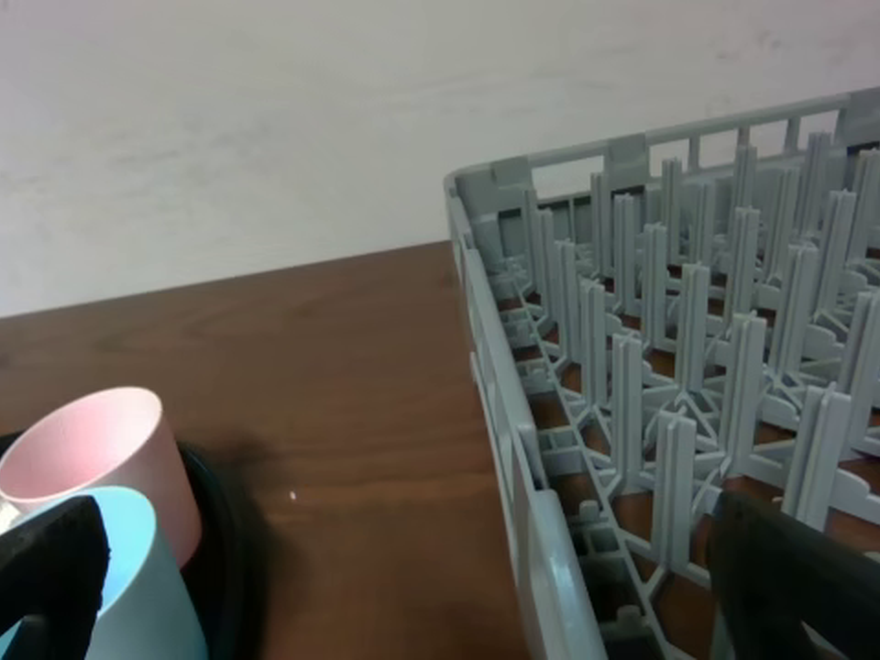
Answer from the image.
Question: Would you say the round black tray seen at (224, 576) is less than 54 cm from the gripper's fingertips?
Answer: yep

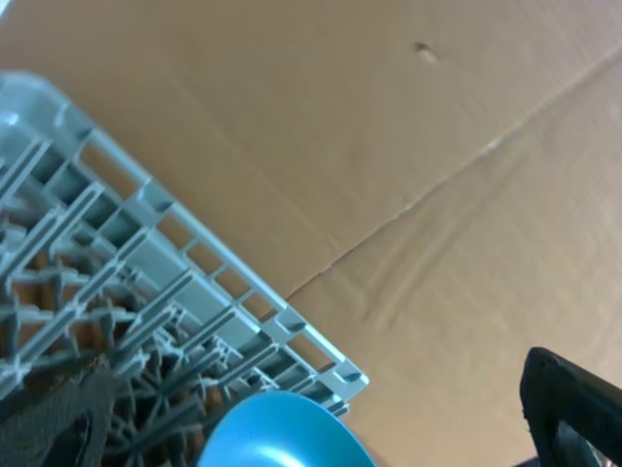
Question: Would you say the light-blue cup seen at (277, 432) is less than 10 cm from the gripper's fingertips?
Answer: nope

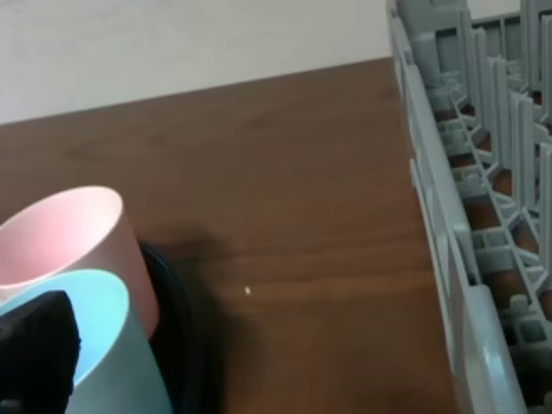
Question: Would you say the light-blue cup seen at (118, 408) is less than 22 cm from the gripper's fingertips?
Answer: yep

